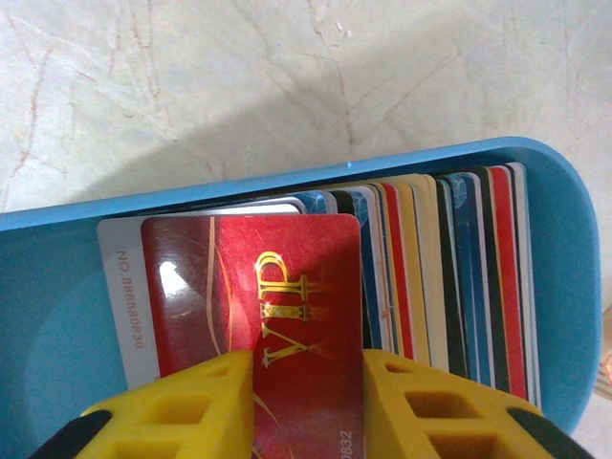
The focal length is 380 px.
Given pixel (279, 381) and pixel (535, 380), the farther one from the lens is pixel (535, 380).
Between pixel (444, 405) and pixel (164, 98), the distance is 10 cm.
The depth of pixel (425, 19) is 14 cm.
Measured in 3D, the distance from pixel (314, 260) to pixel (271, 120) is 6 cm.
